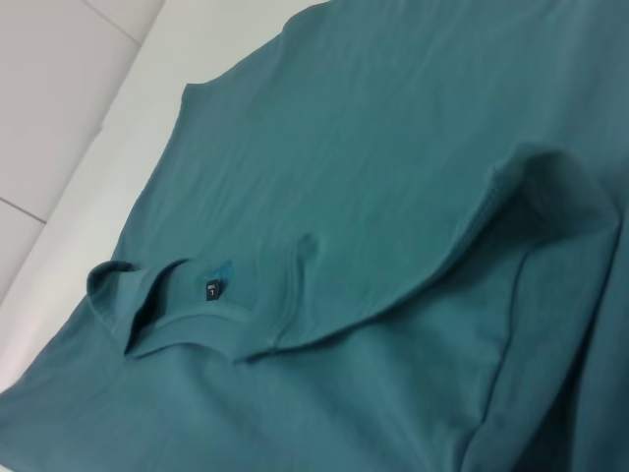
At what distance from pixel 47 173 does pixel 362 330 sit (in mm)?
837

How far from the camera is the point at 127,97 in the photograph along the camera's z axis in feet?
3.200

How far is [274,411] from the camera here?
12.01 inches

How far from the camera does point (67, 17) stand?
102.1 centimetres

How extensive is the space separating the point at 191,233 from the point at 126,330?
0.093m

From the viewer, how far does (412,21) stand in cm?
41.1

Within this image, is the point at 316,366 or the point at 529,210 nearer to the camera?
the point at 529,210

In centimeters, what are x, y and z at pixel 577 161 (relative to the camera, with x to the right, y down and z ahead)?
(10.7, -3.2, 25.1)

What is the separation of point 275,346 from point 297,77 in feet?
0.852

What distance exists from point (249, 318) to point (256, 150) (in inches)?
6.67

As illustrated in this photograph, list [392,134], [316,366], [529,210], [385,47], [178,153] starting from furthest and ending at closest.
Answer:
1. [178,153]
2. [385,47]
3. [392,134]
4. [316,366]
5. [529,210]

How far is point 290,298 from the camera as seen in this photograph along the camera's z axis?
34.5 centimetres

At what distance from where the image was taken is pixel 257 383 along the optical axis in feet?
1.068

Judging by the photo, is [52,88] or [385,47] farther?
[52,88]

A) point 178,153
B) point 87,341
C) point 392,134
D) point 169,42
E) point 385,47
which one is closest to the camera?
point 392,134

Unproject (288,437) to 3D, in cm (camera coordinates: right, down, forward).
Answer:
(-1.5, 9.6, 29.1)

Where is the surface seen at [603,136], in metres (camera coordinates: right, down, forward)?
(0.123, -0.045, 0.261)

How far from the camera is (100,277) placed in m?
0.560

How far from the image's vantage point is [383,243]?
1.037 ft

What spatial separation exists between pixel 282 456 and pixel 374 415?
6.0cm

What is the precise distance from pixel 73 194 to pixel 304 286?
692mm

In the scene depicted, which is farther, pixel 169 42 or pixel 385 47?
pixel 169 42

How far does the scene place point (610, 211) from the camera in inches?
9.51
